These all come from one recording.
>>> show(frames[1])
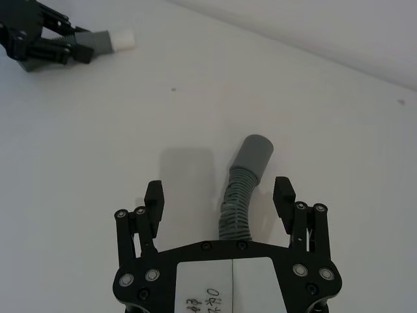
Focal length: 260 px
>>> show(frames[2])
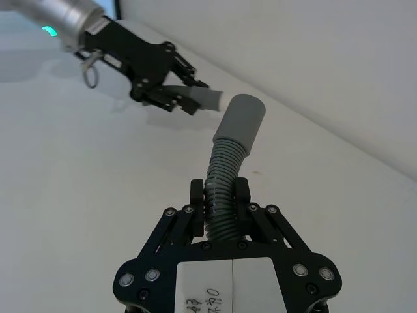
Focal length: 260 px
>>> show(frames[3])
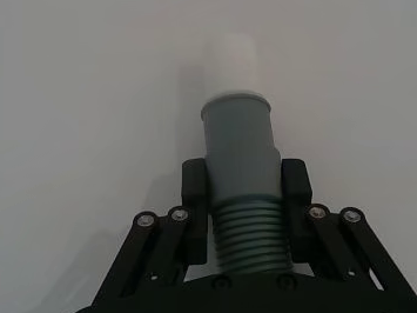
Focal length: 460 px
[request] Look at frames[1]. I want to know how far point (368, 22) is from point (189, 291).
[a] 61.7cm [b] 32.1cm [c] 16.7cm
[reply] b
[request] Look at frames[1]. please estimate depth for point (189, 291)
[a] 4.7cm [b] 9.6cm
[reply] b
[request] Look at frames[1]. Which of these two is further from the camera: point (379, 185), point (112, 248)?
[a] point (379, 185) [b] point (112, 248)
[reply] a
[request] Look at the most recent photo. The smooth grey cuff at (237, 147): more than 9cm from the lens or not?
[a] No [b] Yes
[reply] b
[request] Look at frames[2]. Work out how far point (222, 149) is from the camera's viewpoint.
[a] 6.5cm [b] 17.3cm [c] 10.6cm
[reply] b
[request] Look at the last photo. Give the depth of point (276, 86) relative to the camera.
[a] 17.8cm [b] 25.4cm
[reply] a
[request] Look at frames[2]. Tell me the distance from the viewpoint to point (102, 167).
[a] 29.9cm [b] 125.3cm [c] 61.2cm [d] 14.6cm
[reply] a
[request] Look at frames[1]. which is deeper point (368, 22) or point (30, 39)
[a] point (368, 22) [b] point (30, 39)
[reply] a
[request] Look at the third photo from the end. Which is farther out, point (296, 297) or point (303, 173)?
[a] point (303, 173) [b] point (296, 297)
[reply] a
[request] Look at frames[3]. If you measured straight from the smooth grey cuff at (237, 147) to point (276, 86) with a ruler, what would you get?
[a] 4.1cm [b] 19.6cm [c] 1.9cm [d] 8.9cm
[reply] a
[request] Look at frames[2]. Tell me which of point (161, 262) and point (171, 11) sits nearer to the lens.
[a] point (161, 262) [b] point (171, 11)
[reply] a
